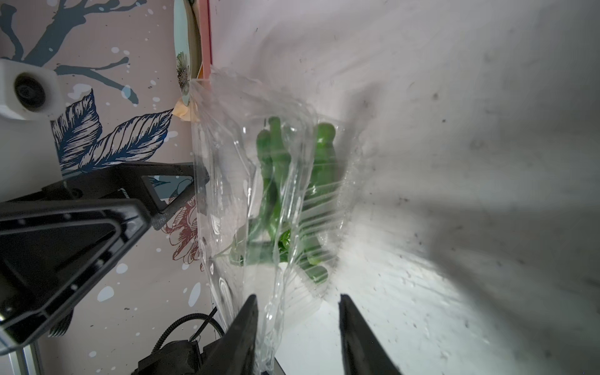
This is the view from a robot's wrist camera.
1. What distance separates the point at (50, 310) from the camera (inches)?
~3.9 in
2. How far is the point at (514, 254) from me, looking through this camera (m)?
~0.075 m
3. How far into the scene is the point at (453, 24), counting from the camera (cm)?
~7.9 cm
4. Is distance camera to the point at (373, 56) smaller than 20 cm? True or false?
true
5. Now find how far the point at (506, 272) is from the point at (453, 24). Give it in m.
~0.089 m
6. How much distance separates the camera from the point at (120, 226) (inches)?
~4.2 in
